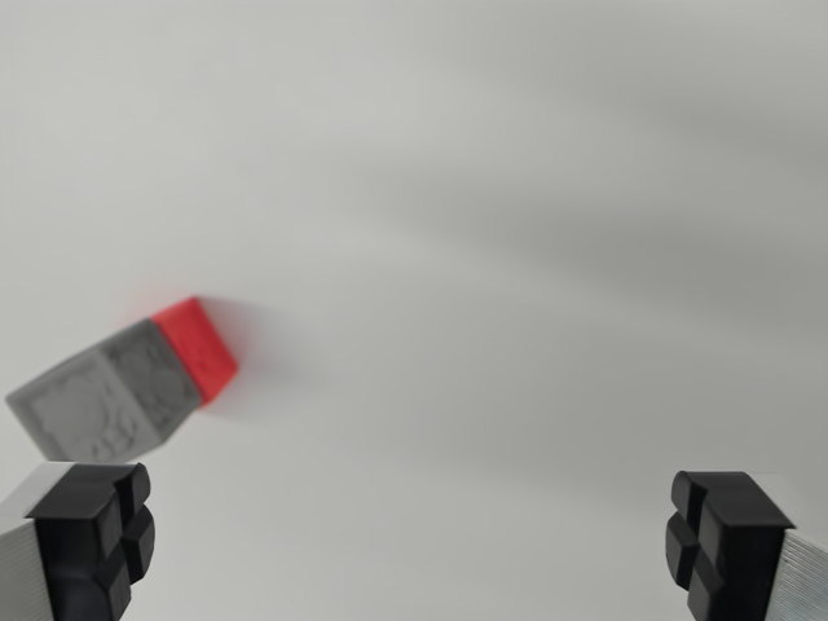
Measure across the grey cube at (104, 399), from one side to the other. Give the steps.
Actual span ≈ 5.4 cm
Edge pixels: (77, 354), (138, 454)
Apparent span = √((138 - 77)² + (454 - 354)²) = 117 px
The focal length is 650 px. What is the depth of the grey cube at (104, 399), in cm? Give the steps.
Depth = focal length · actual span / apparent span = 650 · 5.4 / 117 = 30.0 cm
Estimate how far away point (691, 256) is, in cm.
38.7
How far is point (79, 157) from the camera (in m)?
0.377
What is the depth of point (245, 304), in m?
0.397
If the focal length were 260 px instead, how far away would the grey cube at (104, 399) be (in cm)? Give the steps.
Depth = focal length · actual span / apparent span = 260 · 5.4 / 117 = 12.0 cm
